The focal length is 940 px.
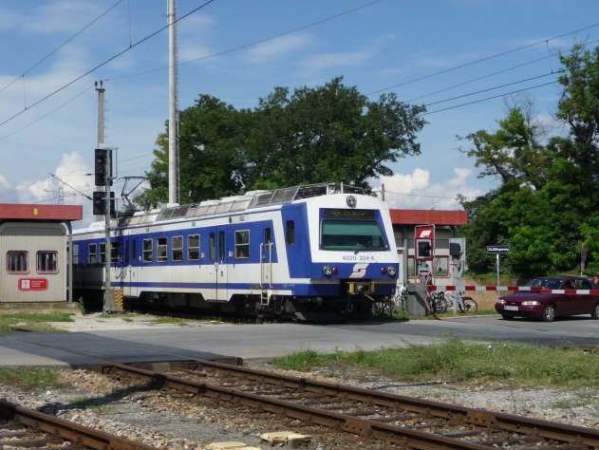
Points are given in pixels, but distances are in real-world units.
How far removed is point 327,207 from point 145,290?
1011 cm

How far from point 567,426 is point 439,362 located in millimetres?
5796

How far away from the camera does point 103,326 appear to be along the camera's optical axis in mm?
25189

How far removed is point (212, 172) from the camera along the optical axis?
62.2 metres

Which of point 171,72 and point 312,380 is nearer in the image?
point 312,380

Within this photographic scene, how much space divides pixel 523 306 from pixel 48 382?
17.1 meters

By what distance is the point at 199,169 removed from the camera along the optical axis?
62885 mm

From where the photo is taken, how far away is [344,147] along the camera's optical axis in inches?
2265

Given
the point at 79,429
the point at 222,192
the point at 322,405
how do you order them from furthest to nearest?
1. the point at 222,192
2. the point at 322,405
3. the point at 79,429

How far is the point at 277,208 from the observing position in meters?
24.1

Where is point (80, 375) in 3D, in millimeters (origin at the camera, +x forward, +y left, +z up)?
(14395, 3401, -2333)

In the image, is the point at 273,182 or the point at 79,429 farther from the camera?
the point at 273,182

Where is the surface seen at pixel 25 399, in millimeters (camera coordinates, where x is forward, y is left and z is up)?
(12002, 3554, -2256)

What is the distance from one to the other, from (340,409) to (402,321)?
1546 centimetres

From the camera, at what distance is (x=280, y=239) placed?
23.9 m

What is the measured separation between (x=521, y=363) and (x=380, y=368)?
229 cm

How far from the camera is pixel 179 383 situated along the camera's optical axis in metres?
12.8

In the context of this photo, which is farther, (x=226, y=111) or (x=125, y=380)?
(x=226, y=111)

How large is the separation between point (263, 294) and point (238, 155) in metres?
37.7

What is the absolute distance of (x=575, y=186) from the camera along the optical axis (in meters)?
51.9

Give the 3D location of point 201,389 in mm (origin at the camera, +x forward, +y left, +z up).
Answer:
(12244, 1287, -2168)

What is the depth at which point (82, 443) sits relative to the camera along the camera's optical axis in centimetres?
858

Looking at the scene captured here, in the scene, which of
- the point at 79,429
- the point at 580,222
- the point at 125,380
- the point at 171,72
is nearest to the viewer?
the point at 79,429
